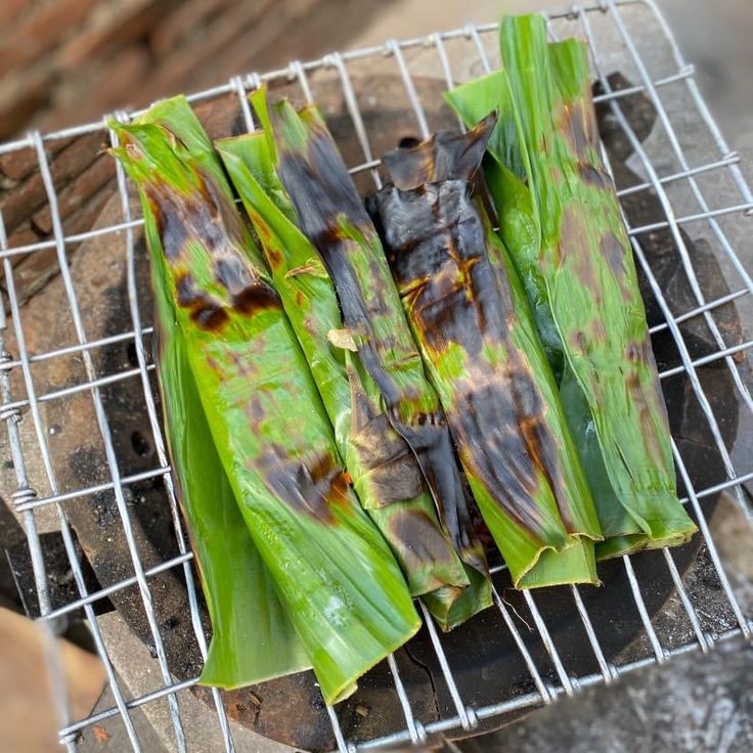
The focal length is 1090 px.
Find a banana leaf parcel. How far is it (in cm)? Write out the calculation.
Location: (266, 408)
Opposite edges: (151, 109), (364, 670)
Size in pixels = sqrt((364 - 151)^2 + (670 - 109)^2) = 600 px
Real size ≈ 23.0 cm
Distance = focal length * real size / size in pixels = 1090 * 23.0 / 600 = 41.8 cm
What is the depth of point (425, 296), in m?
0.434
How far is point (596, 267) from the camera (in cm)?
44.0
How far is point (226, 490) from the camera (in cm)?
42.8
